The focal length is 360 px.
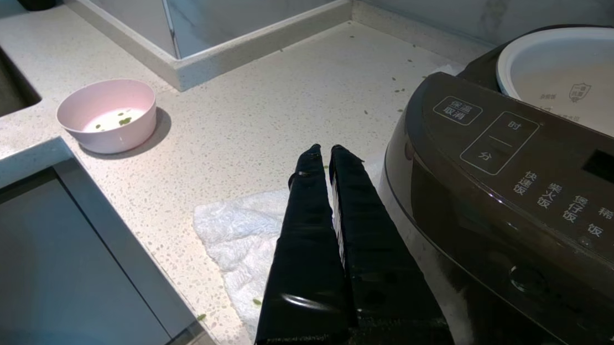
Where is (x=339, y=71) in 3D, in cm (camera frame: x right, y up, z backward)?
(5.4, 16.9, -59.7)

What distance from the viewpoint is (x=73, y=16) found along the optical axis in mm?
725

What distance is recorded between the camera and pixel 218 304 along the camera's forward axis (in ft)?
1.02

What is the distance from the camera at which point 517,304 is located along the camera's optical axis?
0.507ft

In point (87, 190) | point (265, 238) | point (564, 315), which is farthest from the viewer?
point (87, 190)

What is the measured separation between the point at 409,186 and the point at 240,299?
19.6cm

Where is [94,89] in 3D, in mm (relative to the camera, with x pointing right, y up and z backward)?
(-287, 111, -474)

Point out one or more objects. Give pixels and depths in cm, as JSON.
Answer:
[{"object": "dark-brown rice cooker", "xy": [528, 194], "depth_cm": 15.0}]

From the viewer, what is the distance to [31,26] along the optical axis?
2.271 ft

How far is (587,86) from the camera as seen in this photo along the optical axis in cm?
35.8

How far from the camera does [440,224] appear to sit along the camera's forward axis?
0.17 m

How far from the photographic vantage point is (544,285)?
0.14m

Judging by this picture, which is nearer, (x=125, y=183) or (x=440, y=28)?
(x=125, y=183)

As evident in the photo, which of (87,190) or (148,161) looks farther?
(87,190)

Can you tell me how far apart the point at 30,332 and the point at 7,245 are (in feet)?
0.70

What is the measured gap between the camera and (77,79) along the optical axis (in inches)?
22.16

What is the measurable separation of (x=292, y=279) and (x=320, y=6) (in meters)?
0.70

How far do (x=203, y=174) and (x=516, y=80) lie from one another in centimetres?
33.5
